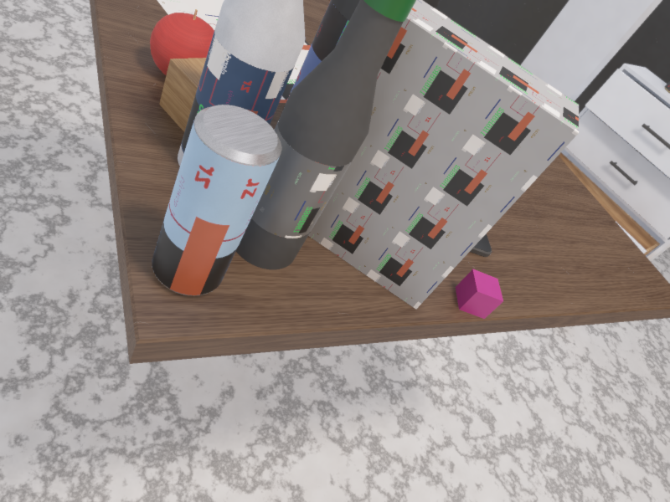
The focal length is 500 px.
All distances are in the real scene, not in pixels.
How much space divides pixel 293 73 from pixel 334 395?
0.876 m

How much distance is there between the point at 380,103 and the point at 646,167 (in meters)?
1.660

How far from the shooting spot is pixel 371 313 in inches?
17.16

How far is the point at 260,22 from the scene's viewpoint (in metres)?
0.355

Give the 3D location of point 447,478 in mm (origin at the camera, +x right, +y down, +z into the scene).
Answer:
(286, 580, 1280)

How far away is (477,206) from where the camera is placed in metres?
0.388

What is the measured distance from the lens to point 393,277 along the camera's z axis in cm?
45.4

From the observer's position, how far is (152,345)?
1.095 ft

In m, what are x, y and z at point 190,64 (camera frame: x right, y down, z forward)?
(-0.137, -0.177, 0.477)

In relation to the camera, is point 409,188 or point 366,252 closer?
point 409,188

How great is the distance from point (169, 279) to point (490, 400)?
54.62 inches

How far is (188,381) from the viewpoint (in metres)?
1.152

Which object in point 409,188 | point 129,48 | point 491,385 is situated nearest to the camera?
point 409,188

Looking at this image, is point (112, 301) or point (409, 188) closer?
point (409, 188)

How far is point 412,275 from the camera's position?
0.445m

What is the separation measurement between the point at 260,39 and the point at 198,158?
0.410 feet

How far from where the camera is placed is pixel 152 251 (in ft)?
1.241
